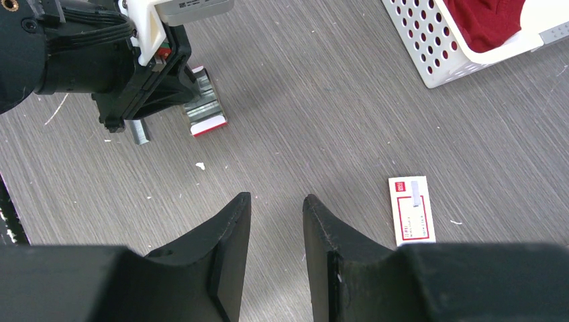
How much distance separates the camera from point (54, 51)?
158mm

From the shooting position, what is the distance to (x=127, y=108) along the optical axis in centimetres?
21.6

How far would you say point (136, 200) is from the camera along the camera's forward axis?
302mm

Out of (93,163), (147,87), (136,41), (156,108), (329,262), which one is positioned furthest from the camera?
(93,163)

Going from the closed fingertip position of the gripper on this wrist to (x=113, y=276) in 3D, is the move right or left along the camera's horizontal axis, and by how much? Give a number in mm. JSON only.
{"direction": "left", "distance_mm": 16}

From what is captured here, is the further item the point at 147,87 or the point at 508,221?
the point at 508,221

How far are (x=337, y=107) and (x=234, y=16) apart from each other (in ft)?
0.52

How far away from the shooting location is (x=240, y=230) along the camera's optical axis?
0.350 ft

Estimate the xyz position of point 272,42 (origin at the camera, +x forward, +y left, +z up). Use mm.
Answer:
(328, 10, 138)

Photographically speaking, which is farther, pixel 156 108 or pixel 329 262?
pixel 156 108

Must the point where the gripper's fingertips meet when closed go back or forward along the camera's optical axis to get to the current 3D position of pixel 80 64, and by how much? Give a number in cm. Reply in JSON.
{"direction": "forward", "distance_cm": 2.1}

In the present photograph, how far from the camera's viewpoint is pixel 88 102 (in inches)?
12.52

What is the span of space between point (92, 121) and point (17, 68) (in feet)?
0.61

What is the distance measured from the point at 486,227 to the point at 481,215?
13 millimetres

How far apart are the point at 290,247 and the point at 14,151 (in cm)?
31.3

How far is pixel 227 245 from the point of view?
83 millimetres

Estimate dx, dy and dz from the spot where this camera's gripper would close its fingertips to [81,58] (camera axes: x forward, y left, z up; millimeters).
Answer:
(20, 115, 81)

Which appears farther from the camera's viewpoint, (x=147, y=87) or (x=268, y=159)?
(x=268, y=159)

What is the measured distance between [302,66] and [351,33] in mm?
70

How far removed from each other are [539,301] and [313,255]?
7.5 cm

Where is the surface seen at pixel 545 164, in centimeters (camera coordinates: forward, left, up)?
(30.6, -28.2, 0.1)

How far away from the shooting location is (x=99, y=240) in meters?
0.30

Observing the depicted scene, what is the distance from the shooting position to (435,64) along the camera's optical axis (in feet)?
0.94

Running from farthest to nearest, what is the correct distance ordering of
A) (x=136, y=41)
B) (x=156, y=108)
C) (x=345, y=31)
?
(x=345, y=31), (x=156, y=108), (x=136, y=41)

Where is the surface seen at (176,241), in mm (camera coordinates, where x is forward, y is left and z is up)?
(86, 31, -23)

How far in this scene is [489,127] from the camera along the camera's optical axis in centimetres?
31.3

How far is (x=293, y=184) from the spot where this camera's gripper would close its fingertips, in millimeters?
156
